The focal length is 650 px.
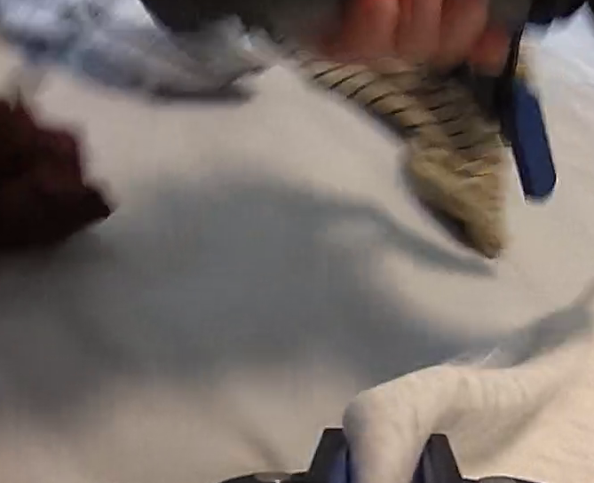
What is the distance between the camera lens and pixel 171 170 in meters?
0.303

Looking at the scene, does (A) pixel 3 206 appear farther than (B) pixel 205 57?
No

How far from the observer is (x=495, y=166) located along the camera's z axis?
35.4 cm

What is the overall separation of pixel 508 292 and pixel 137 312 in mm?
184

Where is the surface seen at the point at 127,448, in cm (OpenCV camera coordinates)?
(-5.2, 6.1, 18.8)

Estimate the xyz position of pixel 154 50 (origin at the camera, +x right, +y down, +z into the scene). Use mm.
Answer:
(-76, -100, 333)

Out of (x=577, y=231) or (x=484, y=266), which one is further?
(x=577, y=231)

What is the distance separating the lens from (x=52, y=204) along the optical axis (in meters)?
0.232

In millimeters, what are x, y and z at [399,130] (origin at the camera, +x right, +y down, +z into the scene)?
(63, -69, 405)

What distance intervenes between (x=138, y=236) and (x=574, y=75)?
674mm

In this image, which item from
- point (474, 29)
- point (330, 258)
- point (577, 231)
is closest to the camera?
point (474, 29)

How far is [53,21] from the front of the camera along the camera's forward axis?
1.099ft

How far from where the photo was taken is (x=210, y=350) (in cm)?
22.9

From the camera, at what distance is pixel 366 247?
307mm

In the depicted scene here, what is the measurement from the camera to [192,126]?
339 millimetres

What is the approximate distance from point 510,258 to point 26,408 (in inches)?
10.13

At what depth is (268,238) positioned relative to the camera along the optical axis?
0.949 ft

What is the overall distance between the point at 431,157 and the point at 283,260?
4.92 inches

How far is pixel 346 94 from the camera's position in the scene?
1.368 feet

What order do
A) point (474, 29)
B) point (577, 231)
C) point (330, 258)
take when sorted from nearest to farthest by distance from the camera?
point (474, 29) < point (330, 258) < point (577, 231)

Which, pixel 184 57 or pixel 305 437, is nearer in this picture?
pixel 305 437

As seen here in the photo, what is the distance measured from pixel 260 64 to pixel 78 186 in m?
0.156

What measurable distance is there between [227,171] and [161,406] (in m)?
0.142
